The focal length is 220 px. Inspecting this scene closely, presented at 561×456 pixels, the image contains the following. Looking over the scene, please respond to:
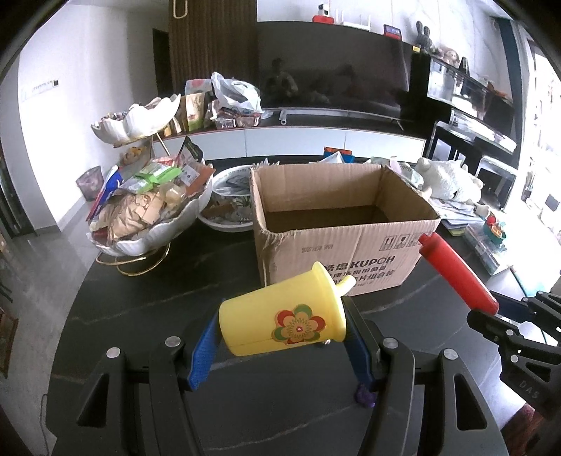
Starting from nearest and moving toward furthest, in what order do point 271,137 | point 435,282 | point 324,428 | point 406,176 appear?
1. point 324,428
2. point 435,282
3. point 406,176
4. point 271,137

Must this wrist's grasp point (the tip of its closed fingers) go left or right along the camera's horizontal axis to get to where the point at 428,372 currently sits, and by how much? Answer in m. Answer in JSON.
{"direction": "right", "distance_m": 0.056}

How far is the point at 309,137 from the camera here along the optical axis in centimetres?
124.9

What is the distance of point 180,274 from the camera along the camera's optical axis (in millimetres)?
356

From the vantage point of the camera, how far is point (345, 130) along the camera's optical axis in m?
1.211

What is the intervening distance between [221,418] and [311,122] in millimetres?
1507

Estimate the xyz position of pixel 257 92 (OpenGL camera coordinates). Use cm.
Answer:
(-16.5, 105.0, -123.0)

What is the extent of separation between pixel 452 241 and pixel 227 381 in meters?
0.546

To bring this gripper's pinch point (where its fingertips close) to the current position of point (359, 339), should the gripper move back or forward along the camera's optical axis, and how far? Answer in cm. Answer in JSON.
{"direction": "back", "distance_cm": 5.2}

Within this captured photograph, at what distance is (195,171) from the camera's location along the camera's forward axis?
14.19 inches

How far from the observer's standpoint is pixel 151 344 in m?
0.258

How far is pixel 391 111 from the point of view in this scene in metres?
1.325

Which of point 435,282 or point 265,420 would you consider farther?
point 435,282

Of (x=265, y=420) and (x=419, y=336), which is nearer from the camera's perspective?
(x=265, y=420)

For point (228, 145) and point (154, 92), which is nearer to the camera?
point (228, 145)

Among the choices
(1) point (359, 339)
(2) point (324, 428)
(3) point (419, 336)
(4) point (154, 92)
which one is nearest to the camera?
(1) point (359, 339)

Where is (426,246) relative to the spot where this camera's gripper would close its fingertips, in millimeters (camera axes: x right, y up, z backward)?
(119, 33, -18)

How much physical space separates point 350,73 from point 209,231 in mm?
1543

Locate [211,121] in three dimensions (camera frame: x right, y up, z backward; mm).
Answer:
(-441, 782, -1167)

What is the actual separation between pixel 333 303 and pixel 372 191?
310 mm

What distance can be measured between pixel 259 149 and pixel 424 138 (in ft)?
4.011

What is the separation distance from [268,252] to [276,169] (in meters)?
0.149

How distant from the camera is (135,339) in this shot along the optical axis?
0.850 ft

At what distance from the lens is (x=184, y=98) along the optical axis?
1.064 metres

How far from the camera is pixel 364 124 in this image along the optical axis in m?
1.310

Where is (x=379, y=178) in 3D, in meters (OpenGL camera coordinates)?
(0.167, 0.113, -0.331)

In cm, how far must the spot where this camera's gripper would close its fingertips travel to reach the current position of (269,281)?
12.4
